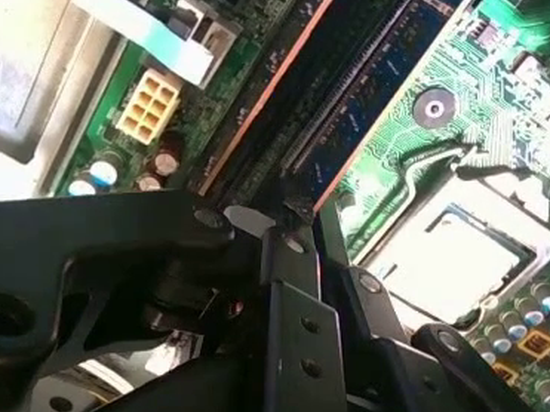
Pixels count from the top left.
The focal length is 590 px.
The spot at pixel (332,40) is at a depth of 153 millimeters.
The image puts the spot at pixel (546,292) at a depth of 189 millimeters.
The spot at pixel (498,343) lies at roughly 198 millimeters from the camera.
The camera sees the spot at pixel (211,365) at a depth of 83 millimeters.
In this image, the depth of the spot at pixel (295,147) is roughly 158 millimeters.
